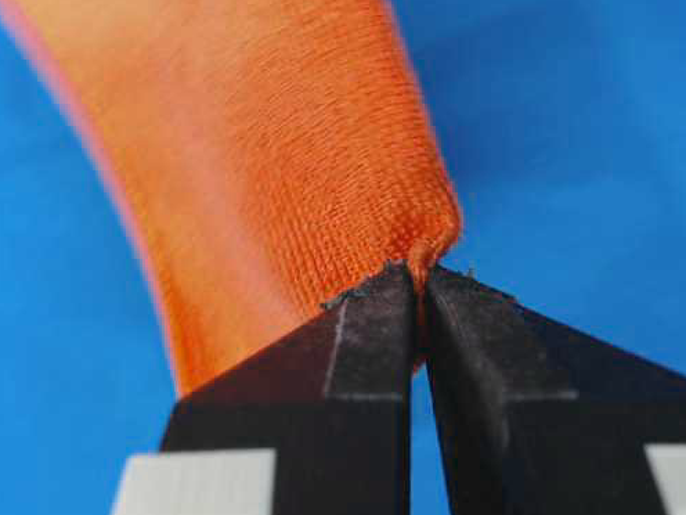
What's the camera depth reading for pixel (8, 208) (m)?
0.289
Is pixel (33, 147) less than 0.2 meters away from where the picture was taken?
nope
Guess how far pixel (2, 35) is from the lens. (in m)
0.297
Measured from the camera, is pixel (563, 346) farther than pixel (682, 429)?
yep
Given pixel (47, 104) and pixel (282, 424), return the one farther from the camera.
pixel (47, 104)
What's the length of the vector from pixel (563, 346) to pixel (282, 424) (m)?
0.038
